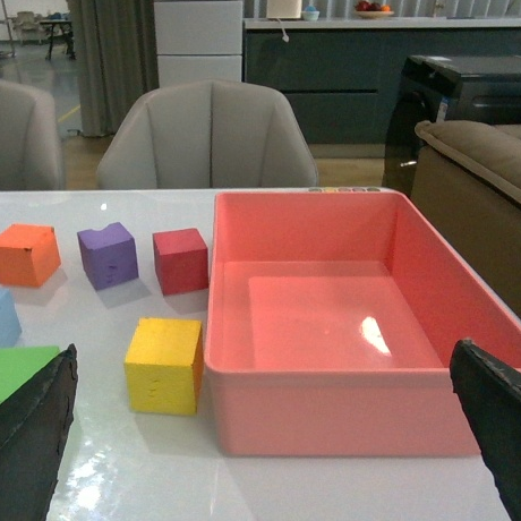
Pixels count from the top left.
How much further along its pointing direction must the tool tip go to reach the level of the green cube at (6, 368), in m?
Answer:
0.203
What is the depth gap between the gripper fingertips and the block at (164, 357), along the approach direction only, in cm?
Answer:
21.4
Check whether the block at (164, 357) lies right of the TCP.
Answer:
no
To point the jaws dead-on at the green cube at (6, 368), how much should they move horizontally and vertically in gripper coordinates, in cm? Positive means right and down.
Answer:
-18.0, 20.3
